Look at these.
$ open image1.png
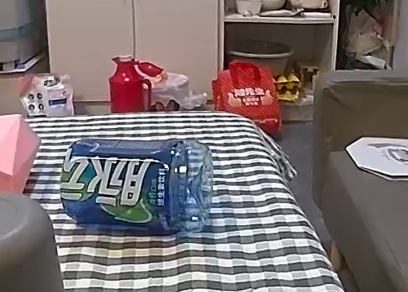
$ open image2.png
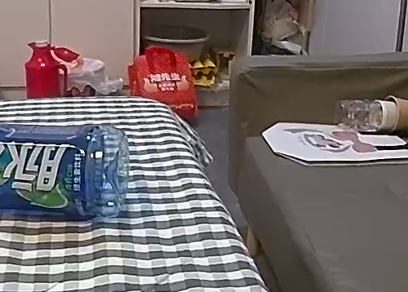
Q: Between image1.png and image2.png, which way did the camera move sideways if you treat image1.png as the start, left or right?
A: right
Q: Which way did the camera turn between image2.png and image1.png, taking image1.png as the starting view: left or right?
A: right
